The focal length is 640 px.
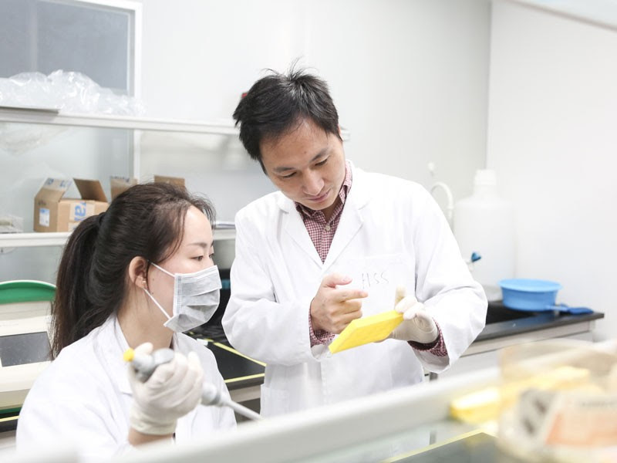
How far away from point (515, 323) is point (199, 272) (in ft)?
5.67

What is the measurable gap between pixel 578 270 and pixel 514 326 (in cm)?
76

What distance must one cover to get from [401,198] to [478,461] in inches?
47.2

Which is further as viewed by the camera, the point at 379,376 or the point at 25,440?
the point at 379,376

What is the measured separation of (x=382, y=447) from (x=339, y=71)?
2803 millimetres

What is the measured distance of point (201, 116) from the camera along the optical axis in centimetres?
283

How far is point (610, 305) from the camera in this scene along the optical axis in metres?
3.12

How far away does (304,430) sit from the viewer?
0.52m

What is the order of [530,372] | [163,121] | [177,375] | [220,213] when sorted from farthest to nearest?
[220,213], [163,121], [177,375], [530,372]

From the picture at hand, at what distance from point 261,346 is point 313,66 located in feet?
5.90

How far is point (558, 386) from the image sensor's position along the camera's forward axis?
58 cm

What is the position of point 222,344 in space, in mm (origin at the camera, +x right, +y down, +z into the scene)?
(-319, 419, 2381)

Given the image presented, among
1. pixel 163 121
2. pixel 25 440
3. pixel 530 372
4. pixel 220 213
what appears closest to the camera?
pixel 530 372

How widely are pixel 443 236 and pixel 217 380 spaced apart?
69cm

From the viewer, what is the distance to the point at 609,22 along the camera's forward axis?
89 centimetres

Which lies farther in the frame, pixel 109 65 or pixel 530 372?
pixel 109 65

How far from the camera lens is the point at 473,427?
615mm

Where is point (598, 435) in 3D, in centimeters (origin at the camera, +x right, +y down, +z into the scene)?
(25, 18, 55)

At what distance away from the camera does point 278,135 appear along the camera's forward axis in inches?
60.0

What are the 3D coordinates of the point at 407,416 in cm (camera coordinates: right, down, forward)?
(9, 17, 58)

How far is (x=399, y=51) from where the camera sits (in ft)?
11.1

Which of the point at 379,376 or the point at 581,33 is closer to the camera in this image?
the point at 379,376

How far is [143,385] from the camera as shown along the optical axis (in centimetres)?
79
